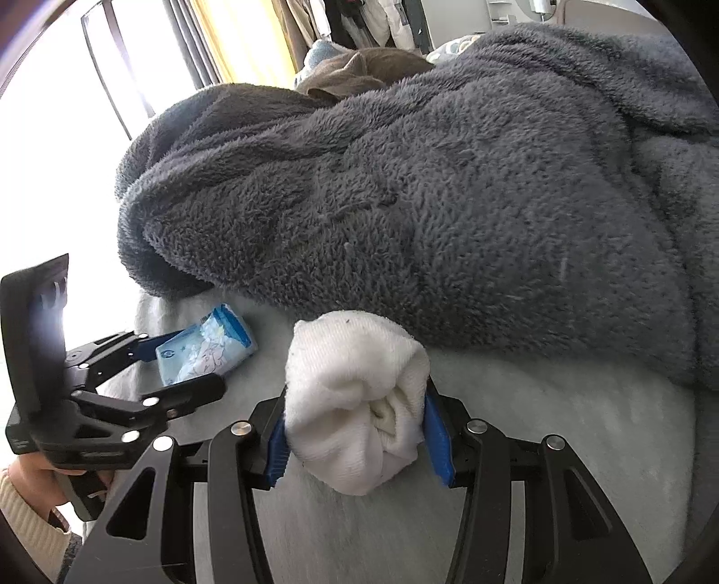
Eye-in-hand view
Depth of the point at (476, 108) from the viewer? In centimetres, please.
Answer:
11.7 centimetres.
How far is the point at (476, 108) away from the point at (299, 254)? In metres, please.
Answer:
0.129 metres.
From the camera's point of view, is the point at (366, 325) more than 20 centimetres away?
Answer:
No.
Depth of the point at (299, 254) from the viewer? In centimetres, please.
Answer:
13.3 centimetres.
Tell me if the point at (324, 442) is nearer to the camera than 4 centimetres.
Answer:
No.
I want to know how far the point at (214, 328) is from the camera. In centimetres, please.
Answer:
17.2 centimetres.
